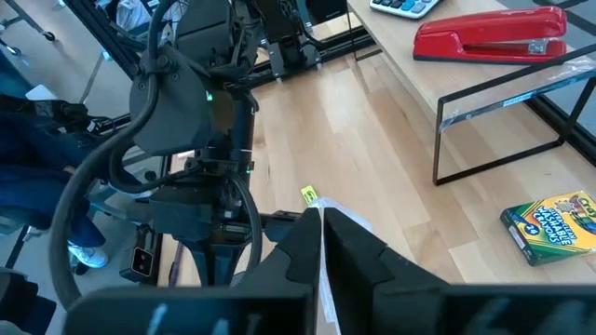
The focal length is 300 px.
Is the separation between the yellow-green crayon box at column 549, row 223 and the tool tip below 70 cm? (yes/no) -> Yes.
